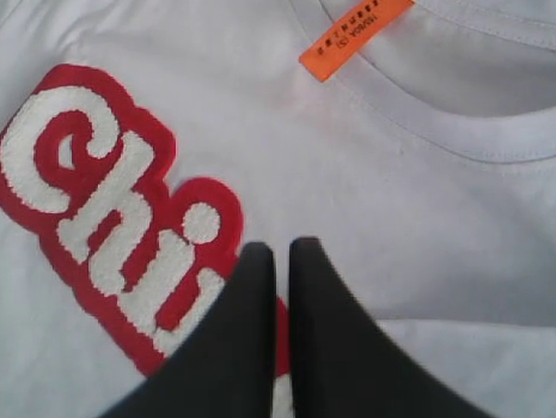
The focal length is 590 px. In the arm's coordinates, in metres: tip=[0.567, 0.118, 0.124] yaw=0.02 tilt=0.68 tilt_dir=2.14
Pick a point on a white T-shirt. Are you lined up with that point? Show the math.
White T-shirt: at (114, 119)
Spot straight below the gripper: (393, 273)
Gap right in the picture ~ -0.136 m
Gap up in the picture ~ 0.071 m
Picture right, in the arm's axes = (cos(yaw), sin(yaw)) = (cos(0.02), sin(0.02)) = (1.000, 0.020)
Picture up, in the arm's axes = (-sin(yaw), cos(yaw)) = (-0.020, 1.000)
Move = gap right * picture right + gap up * picture up = -0.136 * (1.000, 0.020) + 0.071 * (-0.020, 1.000) = (-0.137, 0.068) m
Goal = tip + move = (0.567, 0.118) + (-0.137, 0.068) = (0.430, 0.186) m
Length of the move = sqrt((-0.137)**2 + 0.068**2) = 0.153 m
Lined up (within 0.02 m)? 0.153 >= 0.02, so no
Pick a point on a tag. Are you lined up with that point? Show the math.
Tag: at (384, 5)
Spot straight below the gripper: (393, 273)
Gap right in the picture ~ 0.000 m
Gap up in the picture ~ 0.107 m
Picture right, in the arm's axes = (cos(yaw), sin(yaw)) = (cos(0.02), sin(0.02)) = (1.000, 0.020)
Picture up, in the arm's axes = (-sin(yaw), cos(yaw)) = (-0.020, 1.000)
Move = gap right * picture right + gap up * picture up = 0.000 * (1.000, 0.020) + 0.107 * (-0.020, 1.000) = (-0.002, 0.107) m
Goal = tip + move = (0.567, 0.118) + (-0.002, 0.107) = (0.565, 0.225) m
Length of the move = sqrt((-0.002)**2 + 0.107**2) = 0.107 m
Lined up (within 0.02 m)? 0.107 >= 0.02, so no
